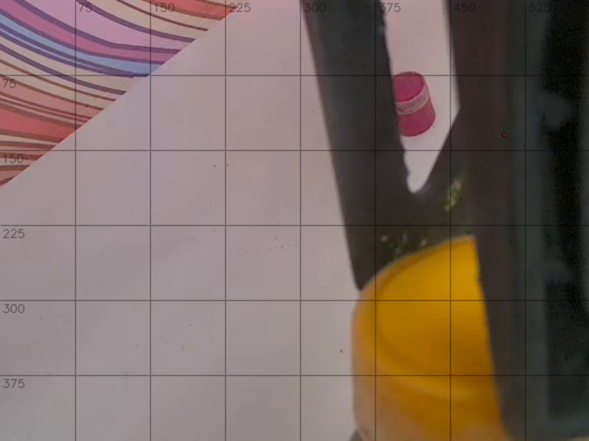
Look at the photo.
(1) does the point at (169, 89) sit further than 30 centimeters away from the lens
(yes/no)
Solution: Yes
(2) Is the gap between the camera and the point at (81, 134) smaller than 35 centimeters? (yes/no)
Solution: No
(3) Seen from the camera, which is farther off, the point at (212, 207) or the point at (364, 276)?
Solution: point at (212, 207)
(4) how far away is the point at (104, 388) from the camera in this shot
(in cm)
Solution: 40.4
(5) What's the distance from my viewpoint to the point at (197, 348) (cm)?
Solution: 39.1
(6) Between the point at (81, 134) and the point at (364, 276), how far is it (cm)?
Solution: 52.5
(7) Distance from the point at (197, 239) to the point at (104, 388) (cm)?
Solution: 9.7
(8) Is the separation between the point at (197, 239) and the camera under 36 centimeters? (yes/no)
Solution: No
